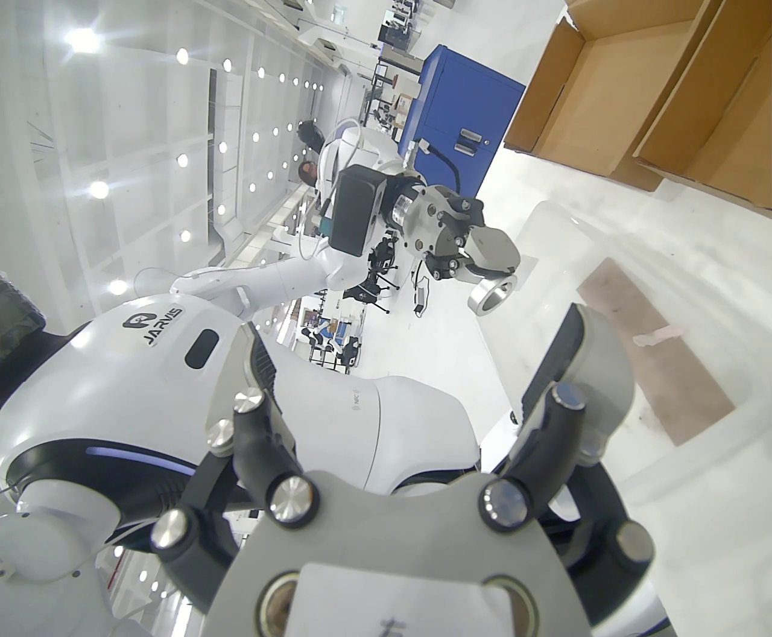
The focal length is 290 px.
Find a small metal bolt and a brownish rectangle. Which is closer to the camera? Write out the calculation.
Small metal bolt: at (248, 401), depth ~ 7.8 cm
Brownish rectangle: at (682, 392), depth ~ 25.7 cm
Depths: 7.8 < 25.7
Closer to the camera: small metal bolt
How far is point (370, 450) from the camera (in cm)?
42.5
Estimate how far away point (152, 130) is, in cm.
322.1
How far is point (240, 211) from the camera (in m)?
5.59
